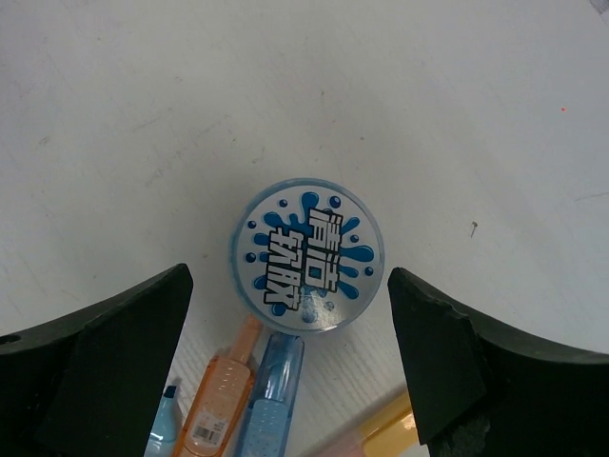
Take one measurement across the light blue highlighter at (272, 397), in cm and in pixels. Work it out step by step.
Actual span ≈ 2.4 cm
Edges: (252, 393), (294, 402)
Span in the image = √((294 − 252)² + (402 − 393)²) = 43 px
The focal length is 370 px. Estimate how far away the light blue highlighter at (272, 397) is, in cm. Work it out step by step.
Depth = focal length × actual span ÷ span in the image = 370 × 2.4 ÷ 43 = 20.7 cm
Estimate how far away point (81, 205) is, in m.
0.21
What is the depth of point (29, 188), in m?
0.21
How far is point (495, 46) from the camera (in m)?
0.25
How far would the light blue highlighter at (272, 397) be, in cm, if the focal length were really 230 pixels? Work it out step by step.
Depth = focal length × actual span ÷ span in the image = 230 × 2.4 ÷ 43 = 12.8 cm
